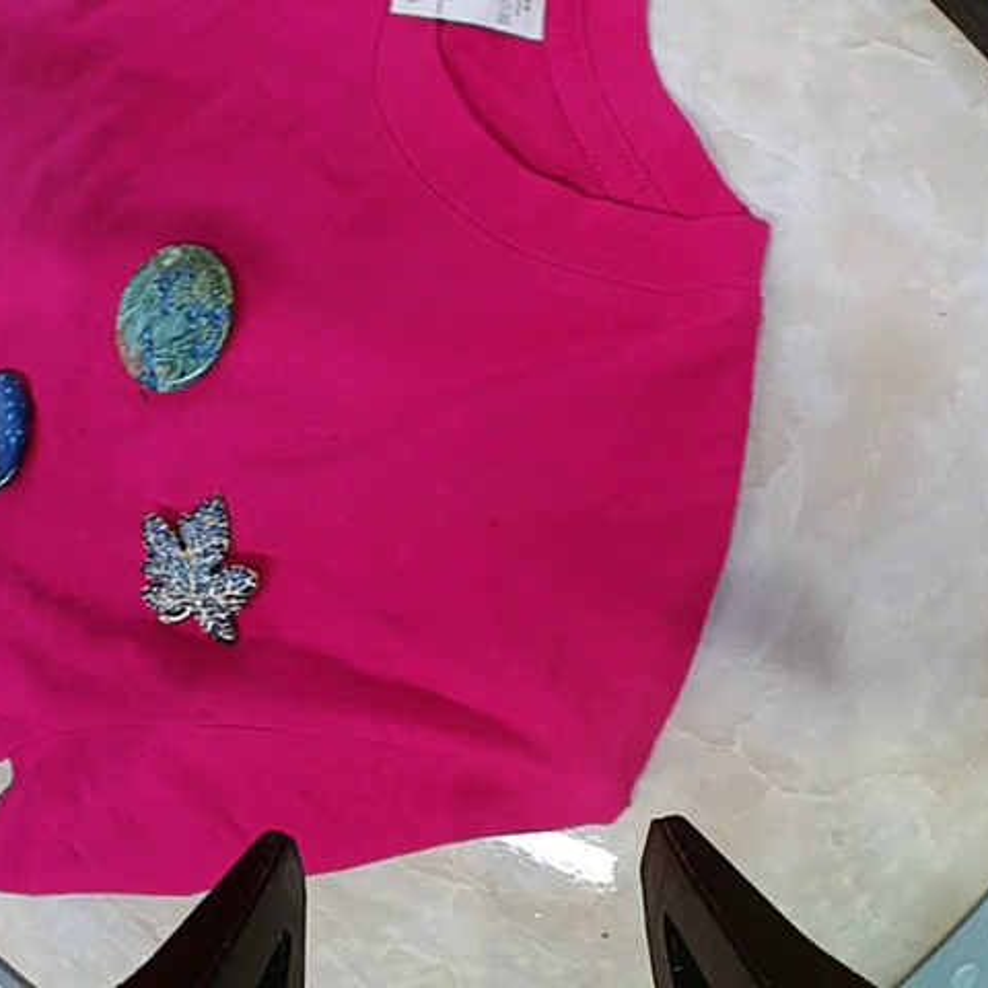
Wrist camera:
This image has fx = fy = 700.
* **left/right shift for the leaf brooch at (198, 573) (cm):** left: 7
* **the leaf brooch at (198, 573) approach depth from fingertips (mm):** 94
